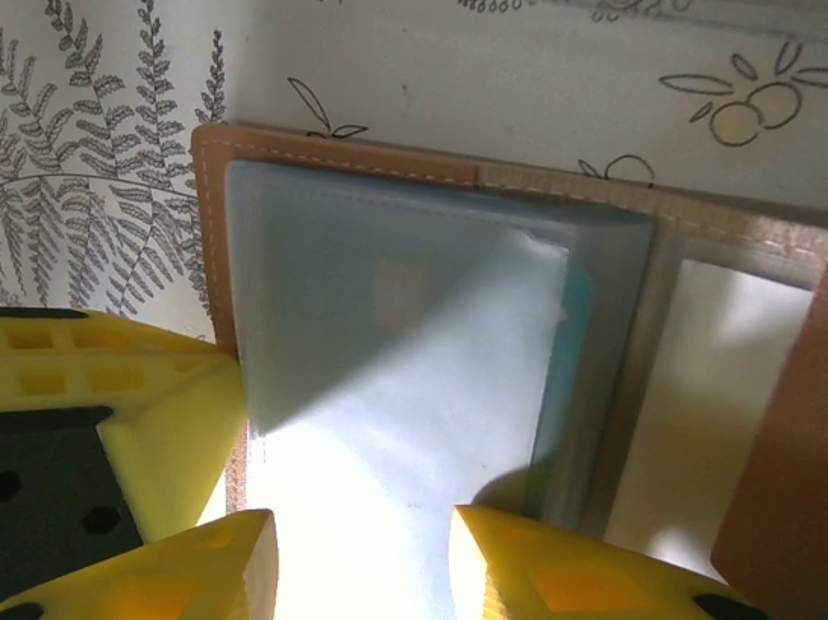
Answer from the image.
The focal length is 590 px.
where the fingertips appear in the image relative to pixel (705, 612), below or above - Above.
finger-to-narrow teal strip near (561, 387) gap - 1.6 inches.
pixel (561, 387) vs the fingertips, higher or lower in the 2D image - Higher.
